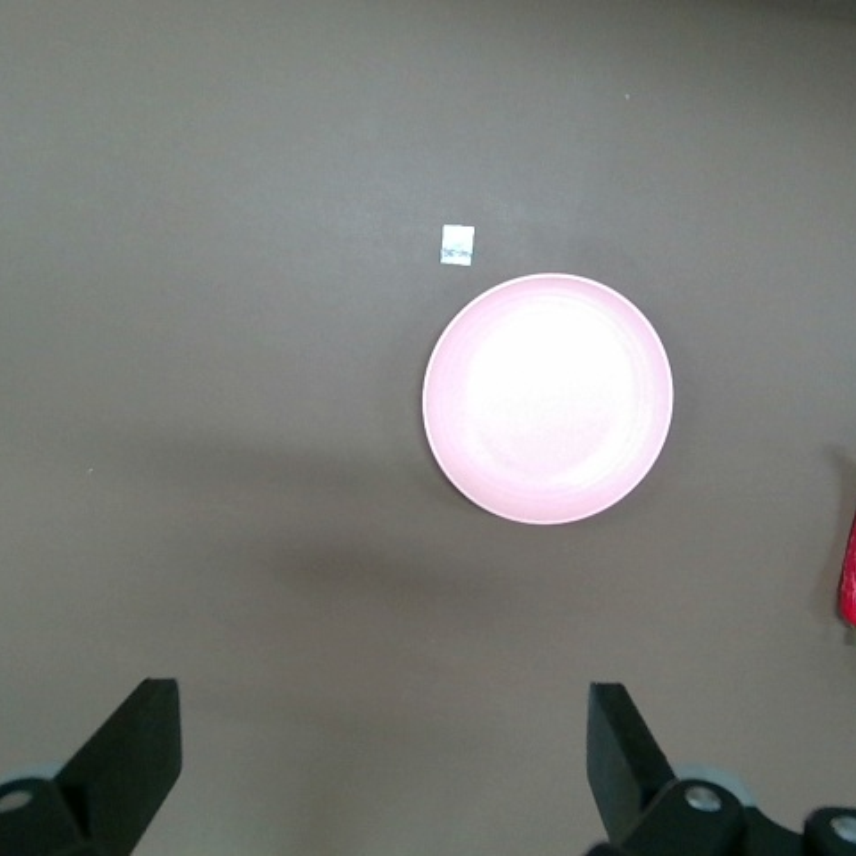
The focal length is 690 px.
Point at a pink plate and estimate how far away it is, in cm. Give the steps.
Location: (550, 387)
Opposite edges: (423, 399), (671, 399)
Span in pixels = 671 − 423 = 248 px
Real span ≈ 19.8 cm
Distance = focal length × real span / span in pixels = 690 × 19.8 / 248 = 55.1 cm
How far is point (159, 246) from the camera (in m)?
0.542
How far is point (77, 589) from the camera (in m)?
0.582
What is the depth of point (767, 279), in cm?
55.8
